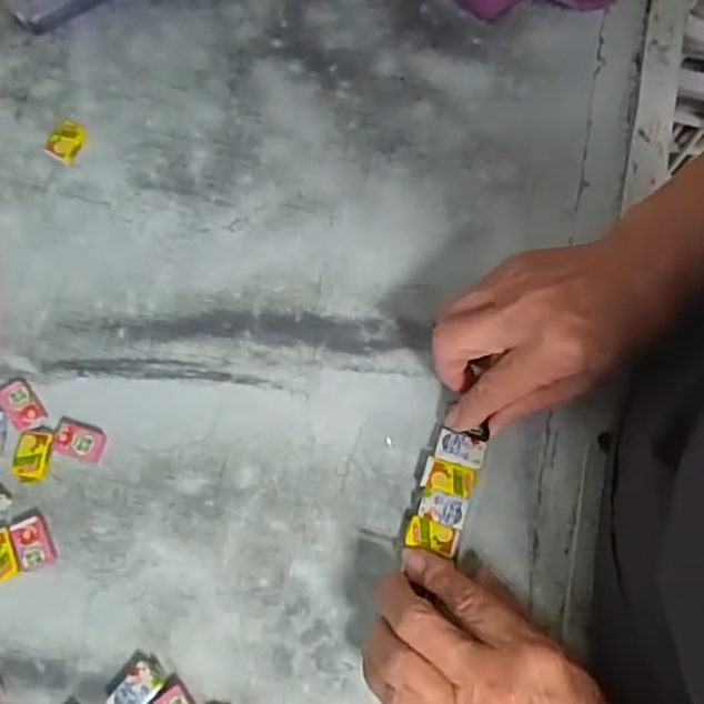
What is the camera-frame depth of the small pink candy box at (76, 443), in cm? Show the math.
Edge pixels: (54, 432), (104, 448)
Real size across the view ≈ 2.9 cm
Size in the image = √((104 - 54)² + (448 - 432)²) = 52 px
Focal length ≈ 700 px
Distance from the camera = focal length · real size / size in the image = 700 · 2.9 / 52 = 39.0 cm
